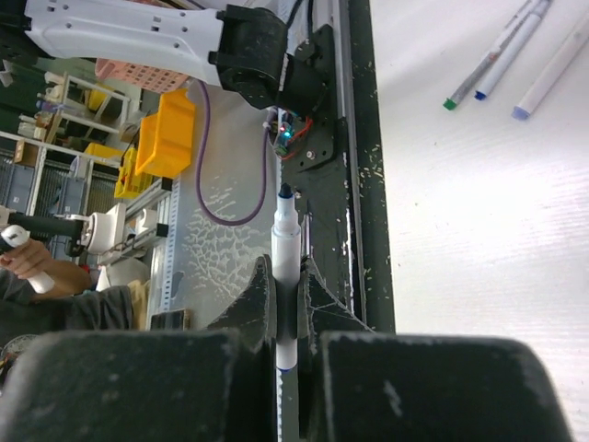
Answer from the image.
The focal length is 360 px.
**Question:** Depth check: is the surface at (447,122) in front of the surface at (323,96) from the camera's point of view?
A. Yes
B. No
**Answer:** A.

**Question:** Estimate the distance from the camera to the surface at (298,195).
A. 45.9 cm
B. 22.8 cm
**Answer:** A.

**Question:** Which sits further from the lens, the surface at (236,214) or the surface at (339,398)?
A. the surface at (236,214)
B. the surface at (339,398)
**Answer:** A.

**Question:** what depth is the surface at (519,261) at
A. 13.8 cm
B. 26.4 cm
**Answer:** B.

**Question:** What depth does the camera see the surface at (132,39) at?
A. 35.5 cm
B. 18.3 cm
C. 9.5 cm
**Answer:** A.

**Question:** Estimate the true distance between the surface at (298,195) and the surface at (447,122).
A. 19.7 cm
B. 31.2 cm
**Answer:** A.

